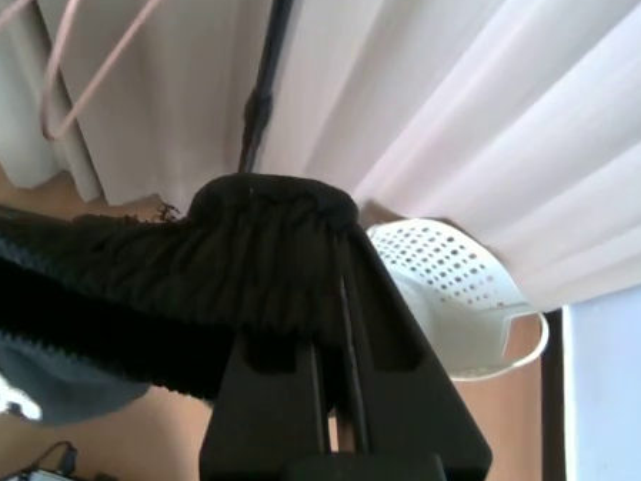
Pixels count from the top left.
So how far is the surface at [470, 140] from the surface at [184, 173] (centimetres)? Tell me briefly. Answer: Somewhere around 62.9 centimetres.
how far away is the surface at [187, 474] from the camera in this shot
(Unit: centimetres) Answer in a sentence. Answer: It's 110.5 centimetres away.
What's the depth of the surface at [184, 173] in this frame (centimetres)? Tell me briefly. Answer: Approximately 107.8 centimetres.
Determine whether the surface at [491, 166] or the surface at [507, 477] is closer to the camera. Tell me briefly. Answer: Should be the surface at [491, 166].
